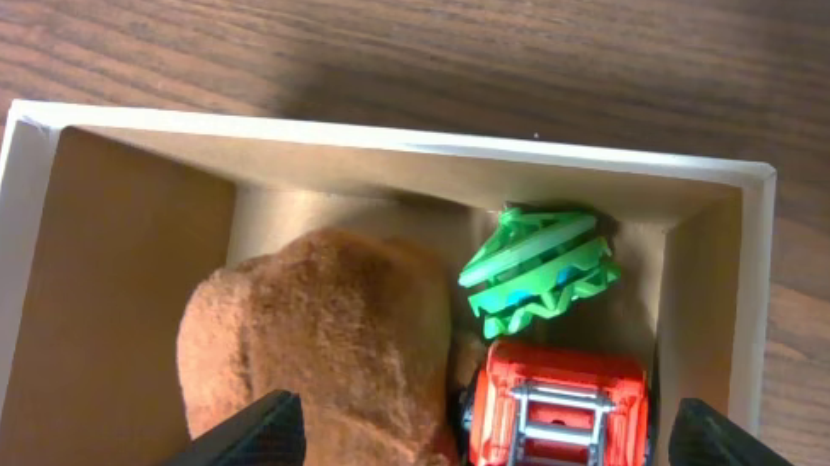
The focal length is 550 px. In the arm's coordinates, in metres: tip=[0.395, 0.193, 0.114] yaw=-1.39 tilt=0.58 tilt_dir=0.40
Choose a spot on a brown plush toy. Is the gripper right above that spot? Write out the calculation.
Brown plush toy: at (320, 320)
Going straight down, the gripper lands at: (510, 393)
Offset right in the picture ~ -0.048 m
Offset up in the picture ~ 0.020 m
Picture right, in the arm's axes = (cos(yaw), sin(yaw)) = (cos(-1.39), sin(-1.39)) = (0.180, -0.984)
Picture up, in the arm's axes = (-sin(yaw), cos(yaw)) = (0.984, 0.180)
Move = offset right * picture right + offset up * picture up = -0.048 * (0.180, -0.984) + 0.020 * (0.984, 0.180) = (0.011, 0.051) m
Goal = tip + move = (0.395, 0.193) + (0.011, 0.051) = (0.406, 0.244) m
Length of the move = sqrt(0.011**2 + 0.051**2) = 0.052 m
Lined up (within 0.02 m)? 0.052 >= 0.02, so no
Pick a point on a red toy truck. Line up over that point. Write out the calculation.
Red toy truck: at (558, 400)
Going straight down, the gripper lands at: (510, 393)
Offset right in the picture ~ 0.013 m
Offset up in the picture ~ -0.002 m
Picture right, in the arm's axes = (cos(yaw), sin(yaw)) = (cos(-1.39), sin(-1.39)) = (0.180, -0.984)
Picture up, in the arm's axes = (-sin(yaw), cos(yaw)) = (0.984, 0.180)
Move = offset right * picture right + offset up * picture up = 0.013 * (0.180, -0.984) + (-0.002) * (0.984, 0.180) = (0.000, -0.013) m
Goal = tip + move = (0.395, 0.193) + (0.000, -0.013) = (0.395, 0.180) m
Length of the move = sqrt(0.000**2 + (-0.013)**2) = 0.013 m
Lined up before the move (within 0.02 m)? 0.013 < 0.02, so yes
